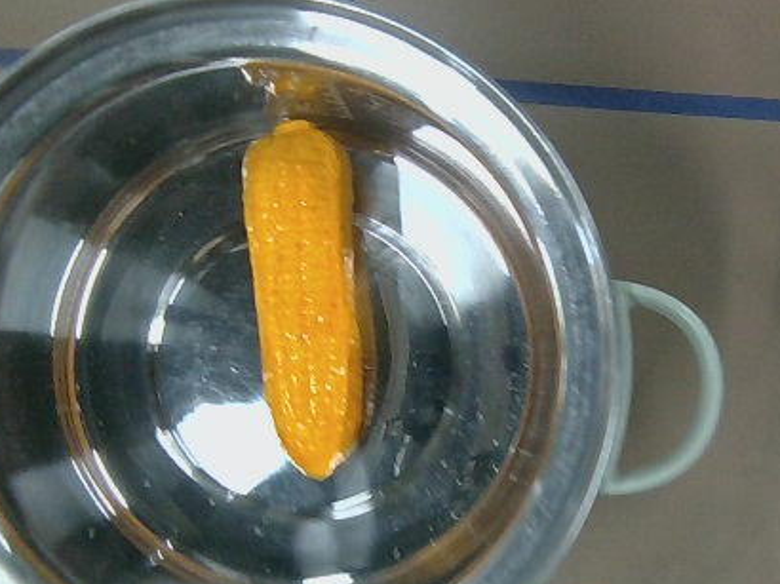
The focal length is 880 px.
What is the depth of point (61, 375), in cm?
33.7
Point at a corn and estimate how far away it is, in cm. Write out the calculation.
Location: (295, 170)
Endpoints: (292, 120), (316, 479)
Span in pixels = √((316 − 292)² + (479 − 120)²) = 360 px
Physical span ≈ 13.6 cm
Distance from the camera = focal length × physical span ÷ span in pixels = 880 × 13.6 ÷ 360 = 33.2 cm
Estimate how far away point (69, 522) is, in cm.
31.9
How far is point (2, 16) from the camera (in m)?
0.404
